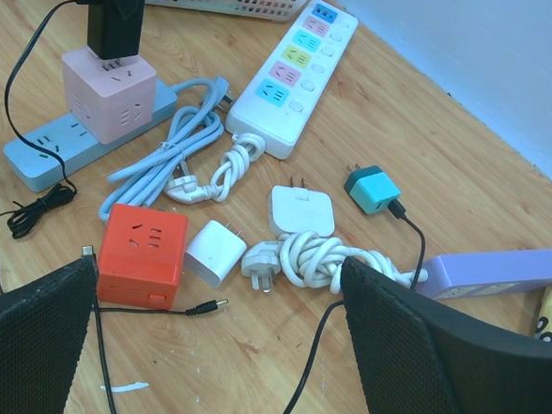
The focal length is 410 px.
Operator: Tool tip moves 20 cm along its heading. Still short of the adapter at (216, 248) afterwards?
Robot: no
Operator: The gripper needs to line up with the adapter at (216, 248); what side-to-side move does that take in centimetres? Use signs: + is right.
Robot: -0.9
